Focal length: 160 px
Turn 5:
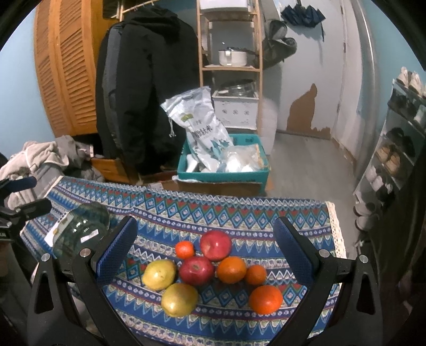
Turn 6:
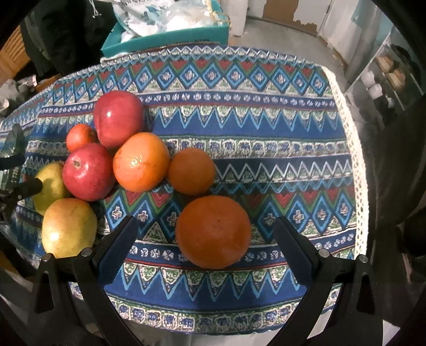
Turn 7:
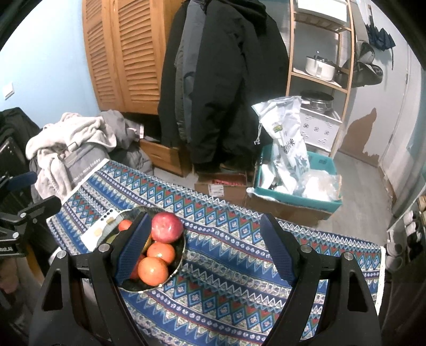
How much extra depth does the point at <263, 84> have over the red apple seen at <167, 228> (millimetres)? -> The point at <263, 84> sits deeper in the scene than the red apple seen at <167, 228>, by 180 millimetres.
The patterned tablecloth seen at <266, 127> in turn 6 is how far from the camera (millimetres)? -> The distance between the camera and the patterned tablecloth seen at <266, 127> in turn 6 comes out to 200 millimetres.
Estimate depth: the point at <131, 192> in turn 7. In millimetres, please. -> The point at <131, 192> in turn 7 appears at a camera distance of 519 millimetres.
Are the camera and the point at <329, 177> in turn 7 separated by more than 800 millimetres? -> No.
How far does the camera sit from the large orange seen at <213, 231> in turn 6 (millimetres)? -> The large orange seen at <213, 231> in turn 6 lies at roughly 116 millimetres from the camera.
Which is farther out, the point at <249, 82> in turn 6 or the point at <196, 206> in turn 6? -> Of the two, the point at <249, 82> in turn 6 and the point at <196, 206> in turn 6, the farther is the point at <249, 82> in turn 6.
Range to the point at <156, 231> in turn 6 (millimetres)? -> The estimated depth of the point at <156, 231> in turn 6 from the camera is 169 millimetres.
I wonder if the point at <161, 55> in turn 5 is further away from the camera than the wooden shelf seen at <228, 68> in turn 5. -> No.
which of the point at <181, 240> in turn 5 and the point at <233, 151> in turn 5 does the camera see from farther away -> In terms of distance to the camera, between the point at <181, 240> in turn 5 and the point at <233, 151> in turn 5 the larger belongs to the point at <233, 151> in turn 5.
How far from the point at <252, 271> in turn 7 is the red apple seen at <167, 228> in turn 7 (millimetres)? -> Measured point to point, the red apple seen at <167, 228> in turn 7 and the point at <252, 271> in turn 7 are 223 millimetres apart.
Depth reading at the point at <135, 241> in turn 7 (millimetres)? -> Along the camera's viewing axis, the point at <135, 241> in turn 7 is 79 millimetres out.
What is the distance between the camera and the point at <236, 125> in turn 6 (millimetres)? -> The depth of the point at <236, 125> in turn 6 is 204 millimetres.
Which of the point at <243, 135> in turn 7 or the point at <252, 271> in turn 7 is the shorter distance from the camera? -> Between the point at <243, 135> in turn 7 and the point at <252, 271> in turn 7, the lens is nearest to the point at <252, 271> in turn 7.
